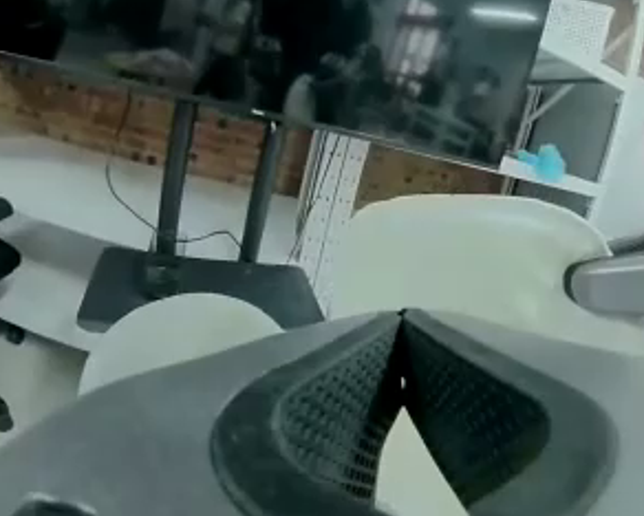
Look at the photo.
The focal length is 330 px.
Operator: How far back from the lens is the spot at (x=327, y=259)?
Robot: 38.1in
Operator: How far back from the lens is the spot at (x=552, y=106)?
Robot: 49.2in
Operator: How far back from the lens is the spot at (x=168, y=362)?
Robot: 16.3in
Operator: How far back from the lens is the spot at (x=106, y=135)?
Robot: 54.5in
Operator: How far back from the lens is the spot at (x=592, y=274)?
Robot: 5.5in
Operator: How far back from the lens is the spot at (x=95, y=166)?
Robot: 48.6in
